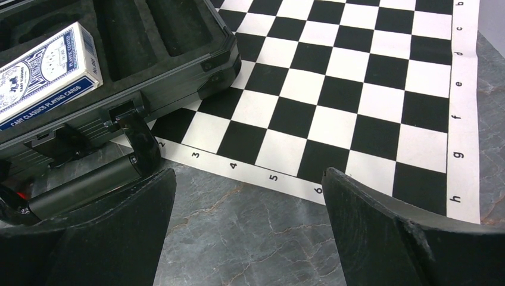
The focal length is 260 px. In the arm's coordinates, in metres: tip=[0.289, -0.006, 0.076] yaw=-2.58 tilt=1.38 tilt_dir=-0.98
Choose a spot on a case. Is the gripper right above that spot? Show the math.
Case: pixel (167, 50)
Spot straight below the gripper: (260, 203)
Error right in the image ~ -0.073 m
Error up in the image ~ 0.120 m
Image right, in the arm's axes = (cos(yaw), sin(yaw)) = (cos(-2.58), sin(-2.58)) = (-0.846, -0.533)
Image up, in the arm's axes = (-sin(yaw), cos(yaw)) = (0.533, -0.846)
Move = error right * image right + error up * image up = -0.073 * (-0.846, -0.533) + 0.120 * (0.533, -0.846) = (0.126, -0.063) m
New position = tip + move = (0.289, -0.006) + (0.126, -0.063) = (0.415, -0.069) m
Length of the move = sqrt(0.126**2 + (-0.063)**2) = 0.141 m
Lined up (within 0.02 m)? 0.141 >= 0.02, so no
